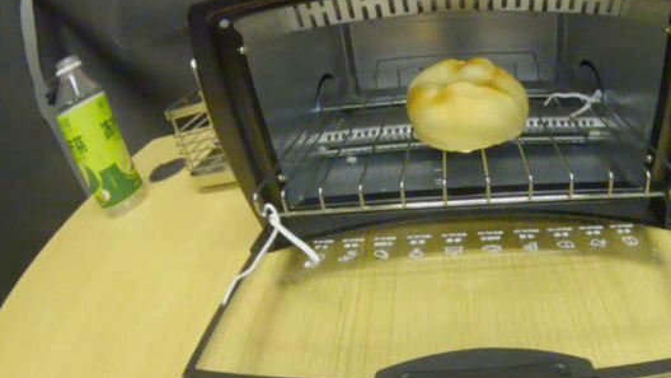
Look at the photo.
What distance is point (276, 27) from the camera at?
Options: 0.242 m | 0.127 m
0.242 m
Can you tell me whether point (512, 129) or point (201, 223) is closer to the camera?
Options: point (512, 129) | point (201, 223)
point (512, 129)
How much farther from the viewer is point (188, 256) than point (508, 112)?
Options: 0.073 m | 0.194 m | 0.317 m | 0.119 m
0.119 m
